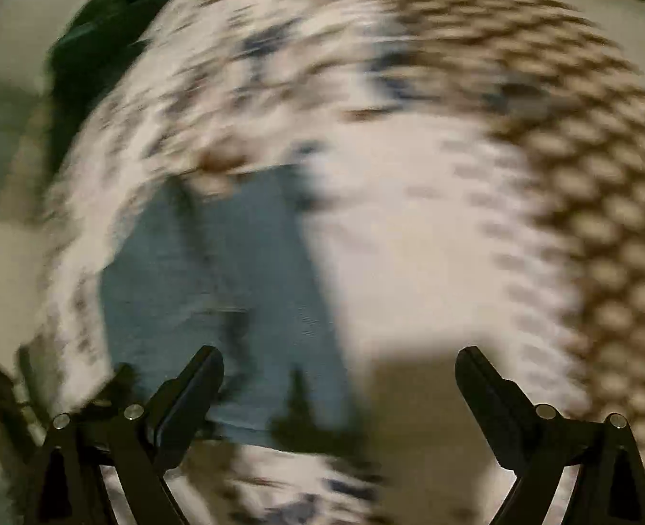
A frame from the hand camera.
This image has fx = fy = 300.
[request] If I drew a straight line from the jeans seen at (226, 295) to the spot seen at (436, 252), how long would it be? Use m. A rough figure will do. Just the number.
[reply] 0.19
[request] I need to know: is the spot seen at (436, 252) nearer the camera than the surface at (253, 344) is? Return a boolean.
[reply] true
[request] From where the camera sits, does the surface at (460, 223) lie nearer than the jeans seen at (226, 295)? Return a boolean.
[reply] true
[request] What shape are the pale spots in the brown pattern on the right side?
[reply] Roundish ovals
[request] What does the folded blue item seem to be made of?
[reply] Denim or a similar fabric
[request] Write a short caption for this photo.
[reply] Gripper above folded blue clothing on patterned fabric
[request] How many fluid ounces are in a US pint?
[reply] 16 fluid ounces
